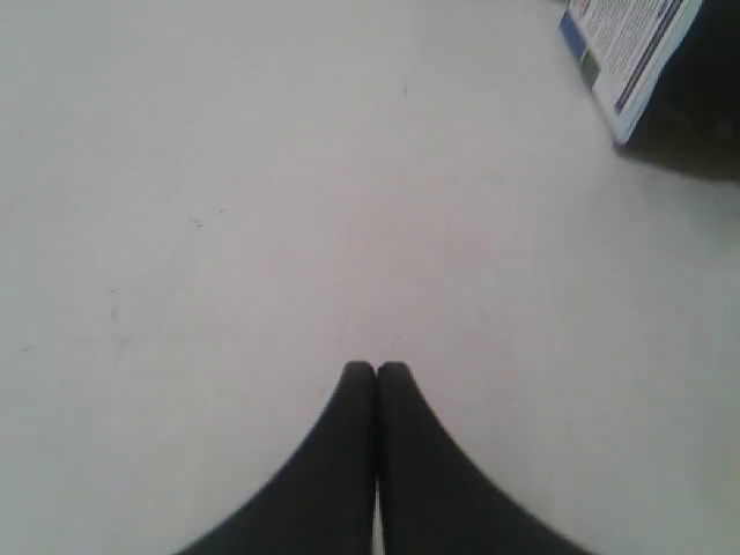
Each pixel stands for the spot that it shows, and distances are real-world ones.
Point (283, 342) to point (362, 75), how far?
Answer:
Roughly 0.255 m.
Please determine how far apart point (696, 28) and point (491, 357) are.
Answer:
Roughly 0.269 m.
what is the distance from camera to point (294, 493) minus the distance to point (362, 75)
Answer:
Roughly -0.369 m.
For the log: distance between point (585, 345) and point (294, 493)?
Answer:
Roughly 0.270 m.
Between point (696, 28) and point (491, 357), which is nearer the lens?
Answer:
Point (491, 357).
